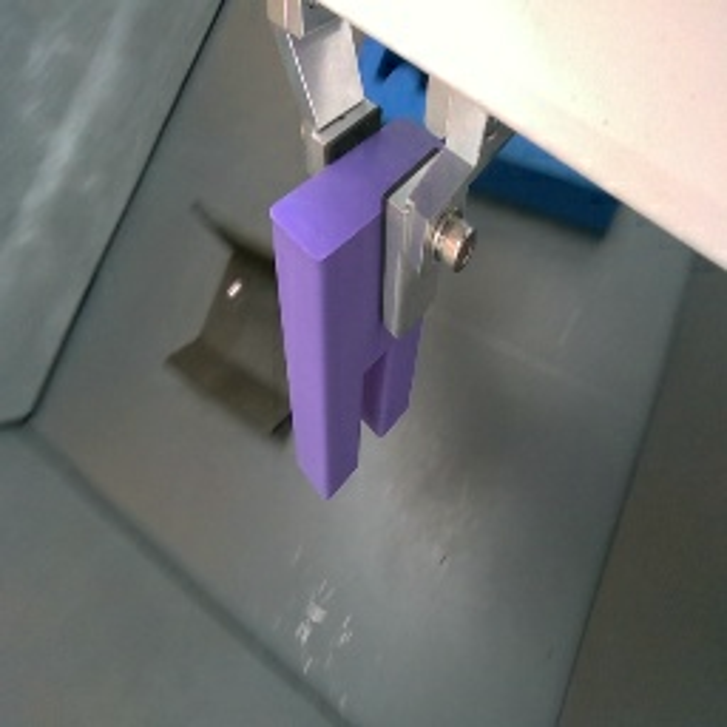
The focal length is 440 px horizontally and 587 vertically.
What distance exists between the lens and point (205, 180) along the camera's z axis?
1.537 ft

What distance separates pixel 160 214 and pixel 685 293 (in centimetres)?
48.6

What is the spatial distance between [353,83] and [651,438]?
0.944ft

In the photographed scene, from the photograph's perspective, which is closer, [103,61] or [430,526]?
[430,526]

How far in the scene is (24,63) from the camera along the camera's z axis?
44.0 cm

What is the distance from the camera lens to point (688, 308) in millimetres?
314

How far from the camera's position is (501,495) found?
332mm

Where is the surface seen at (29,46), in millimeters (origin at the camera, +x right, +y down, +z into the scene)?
(-326, -238, 441)

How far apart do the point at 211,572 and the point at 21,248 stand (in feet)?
1.05

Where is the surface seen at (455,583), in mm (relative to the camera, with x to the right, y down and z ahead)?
(75, 123, 328)

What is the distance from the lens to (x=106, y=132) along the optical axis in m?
0.47

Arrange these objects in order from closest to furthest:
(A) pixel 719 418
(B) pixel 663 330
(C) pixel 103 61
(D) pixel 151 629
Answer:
(A) pixel 719 418
(B) pixel 663 330
(D) pixel 151 629
(C) pixel 103 61

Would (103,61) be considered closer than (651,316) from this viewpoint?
No

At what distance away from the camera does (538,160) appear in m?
0.32

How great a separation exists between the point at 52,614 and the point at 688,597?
1.448ft

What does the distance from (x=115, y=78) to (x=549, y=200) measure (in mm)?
450

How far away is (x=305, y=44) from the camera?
0.12 meters

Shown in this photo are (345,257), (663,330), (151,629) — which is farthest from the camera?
(151,629)

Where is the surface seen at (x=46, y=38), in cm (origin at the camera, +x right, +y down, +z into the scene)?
(-31.3, -24.8, 44.6)

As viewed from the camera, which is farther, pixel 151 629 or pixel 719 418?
pixel 151 629

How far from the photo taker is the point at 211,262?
445 millimetres

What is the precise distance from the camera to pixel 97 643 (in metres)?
0.34

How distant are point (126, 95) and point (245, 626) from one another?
1.405ft
